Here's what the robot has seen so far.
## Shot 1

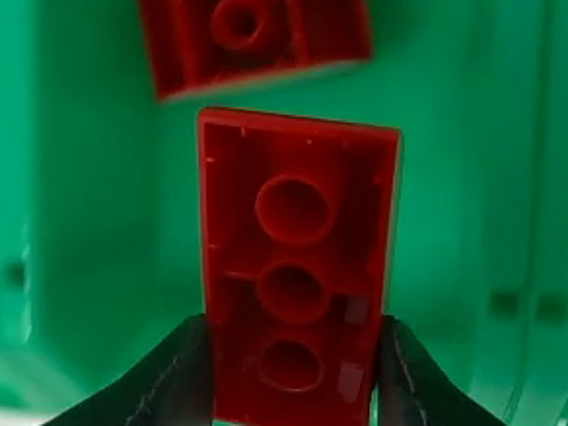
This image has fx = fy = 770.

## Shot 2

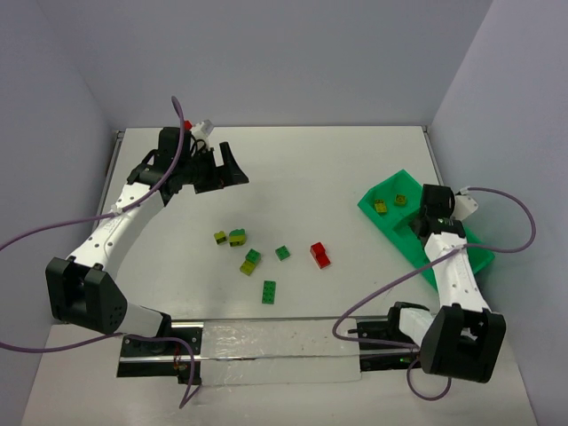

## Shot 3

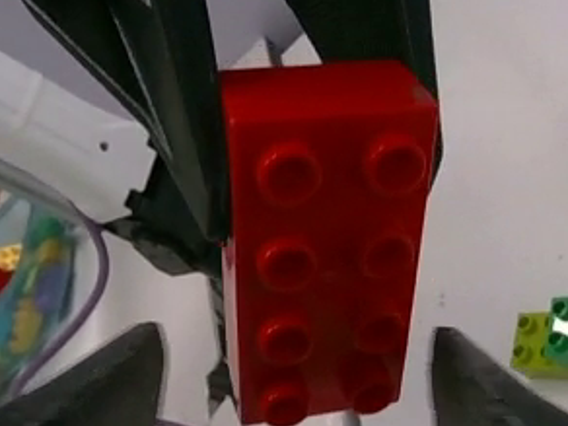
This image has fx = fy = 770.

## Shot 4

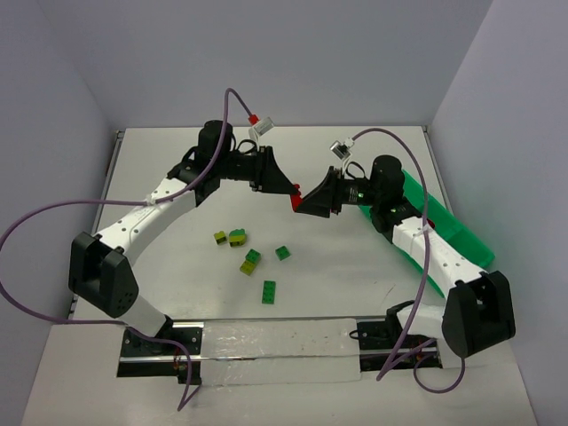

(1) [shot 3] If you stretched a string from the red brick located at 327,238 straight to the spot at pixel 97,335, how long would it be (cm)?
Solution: 76.4 cm
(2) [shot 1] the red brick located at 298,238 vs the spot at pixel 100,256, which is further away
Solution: the spot at pixel 100,256
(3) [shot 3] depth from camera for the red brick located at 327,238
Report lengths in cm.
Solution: 11.9 cm
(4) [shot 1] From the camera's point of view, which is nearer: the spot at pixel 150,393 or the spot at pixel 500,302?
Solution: the spot at pixel 150,393
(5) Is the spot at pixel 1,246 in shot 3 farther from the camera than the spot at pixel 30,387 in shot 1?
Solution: yes
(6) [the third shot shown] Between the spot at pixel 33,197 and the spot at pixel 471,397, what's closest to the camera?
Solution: the spot at pixel 471,397
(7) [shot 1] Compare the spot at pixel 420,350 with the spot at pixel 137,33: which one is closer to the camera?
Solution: the spot at pixel 420,350
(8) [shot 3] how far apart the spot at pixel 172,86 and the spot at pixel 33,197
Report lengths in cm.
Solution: 44.1 cm
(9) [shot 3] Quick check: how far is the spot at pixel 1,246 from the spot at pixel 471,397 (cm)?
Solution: 100.7 cm
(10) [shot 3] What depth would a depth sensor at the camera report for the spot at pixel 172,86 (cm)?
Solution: 12.4 cm
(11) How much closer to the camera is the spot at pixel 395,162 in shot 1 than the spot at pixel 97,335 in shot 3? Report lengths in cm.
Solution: 72.2 cm
